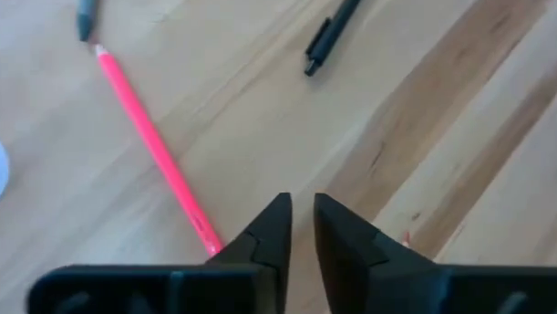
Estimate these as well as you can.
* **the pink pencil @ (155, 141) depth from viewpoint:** 0.165 m
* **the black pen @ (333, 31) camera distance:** 0.189 m
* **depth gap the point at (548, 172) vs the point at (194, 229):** 0.035 m
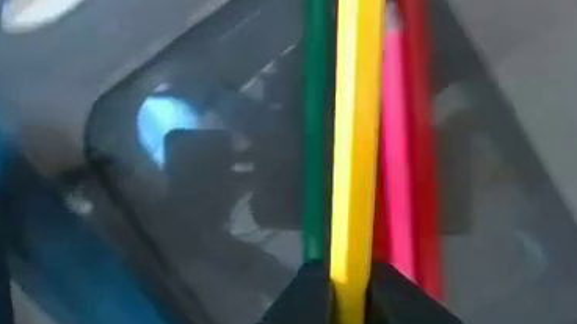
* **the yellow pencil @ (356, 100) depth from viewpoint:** 0.080 m
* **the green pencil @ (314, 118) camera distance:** 0.154 m
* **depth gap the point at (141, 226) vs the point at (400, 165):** 0.024 m
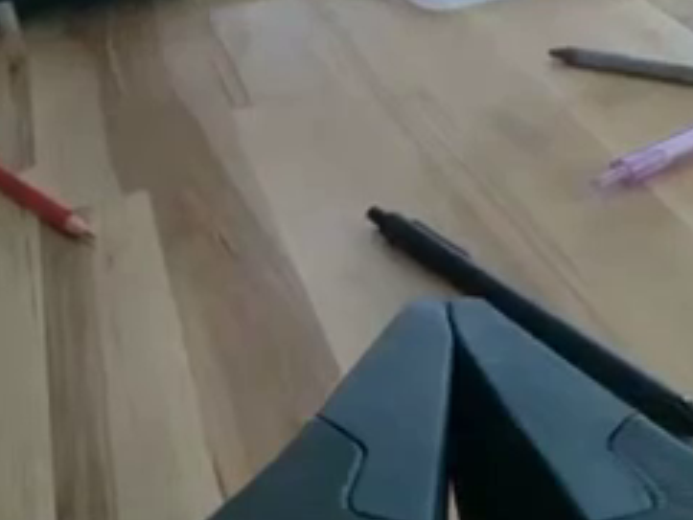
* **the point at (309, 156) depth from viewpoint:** 0.392 m
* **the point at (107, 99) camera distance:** 0.450 m
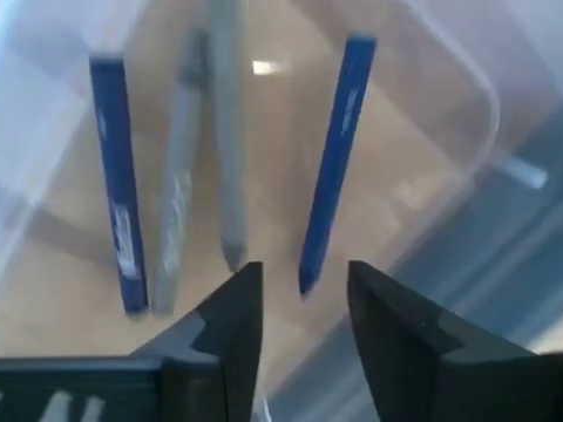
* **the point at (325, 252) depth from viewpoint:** 0.132 m
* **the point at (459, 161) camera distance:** 0.139 m
